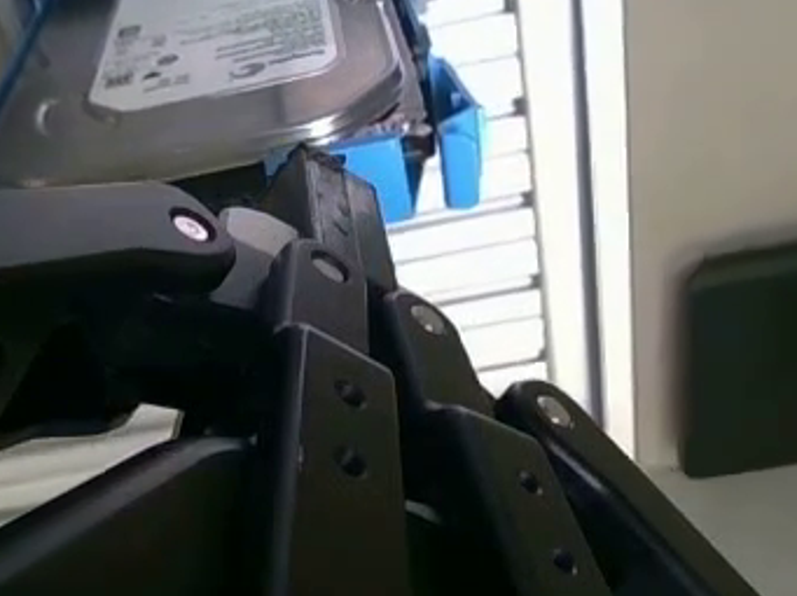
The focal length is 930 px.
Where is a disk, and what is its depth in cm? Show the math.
Location: (223, 40)
Endpoints: (2, 105), (396, 17)
Apparent size = sqrt((396 - 2)^2 + (105 - 17)^2) = 404 px
Physical size: about 9.5 cm
Depth = focal length * physical size / apparent size = 930 * 9.5 / 404 = 21.9 cm
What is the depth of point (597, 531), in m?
0.105
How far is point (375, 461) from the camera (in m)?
0.087
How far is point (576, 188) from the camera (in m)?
0.375
